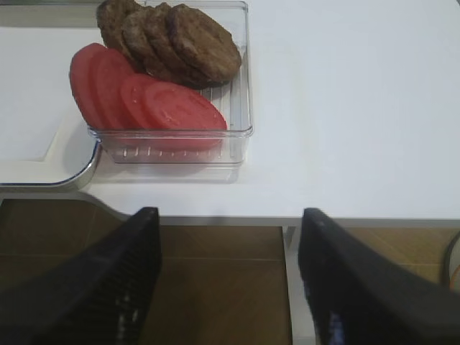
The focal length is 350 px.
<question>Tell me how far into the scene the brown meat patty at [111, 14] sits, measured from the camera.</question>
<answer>around 333 millimetres</answer>
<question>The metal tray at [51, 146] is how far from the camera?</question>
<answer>around 327 millimetres</answer>
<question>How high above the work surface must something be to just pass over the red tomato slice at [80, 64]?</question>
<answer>around 84 millimetres</answer>
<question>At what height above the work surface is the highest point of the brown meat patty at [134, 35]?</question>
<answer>around 67 millimetres</answer>
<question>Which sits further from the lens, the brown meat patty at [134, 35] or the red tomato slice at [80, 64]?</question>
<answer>the brown meat patty</answer>
